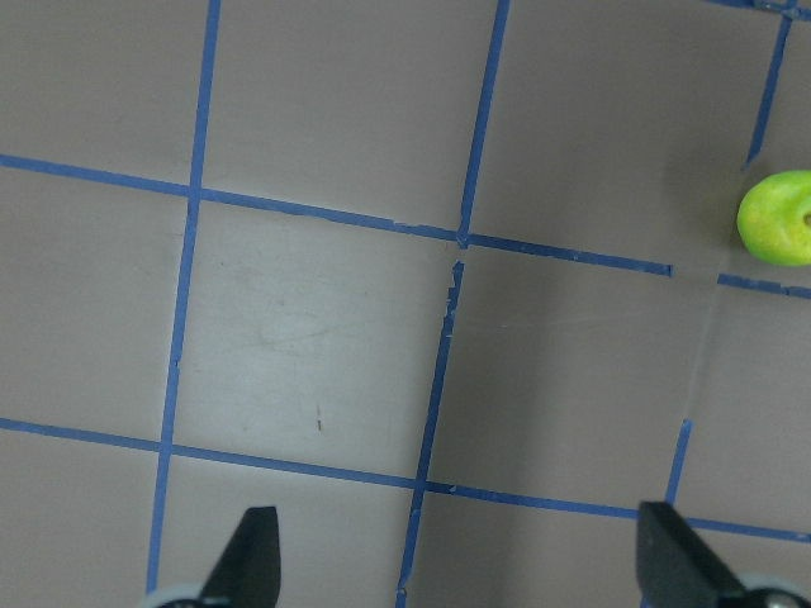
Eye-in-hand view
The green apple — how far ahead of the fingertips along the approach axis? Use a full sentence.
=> The axial distance from the jaws to the green apple is 32.4 cm.
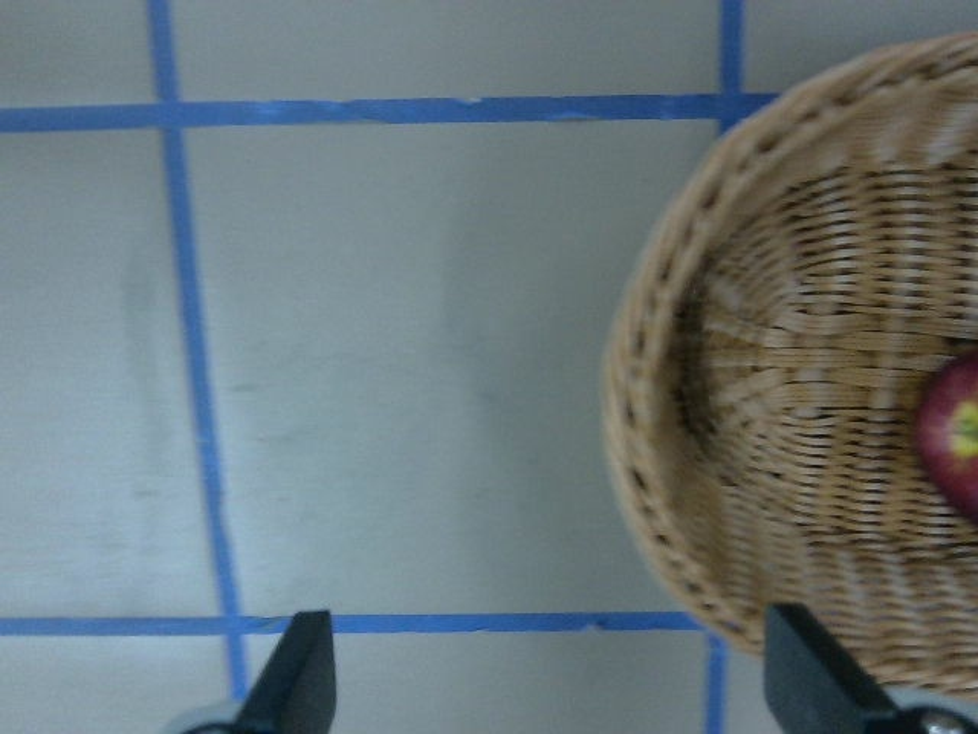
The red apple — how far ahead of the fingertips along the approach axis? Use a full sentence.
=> The axial distance from the jaws to the red apple is 14.4 cm.
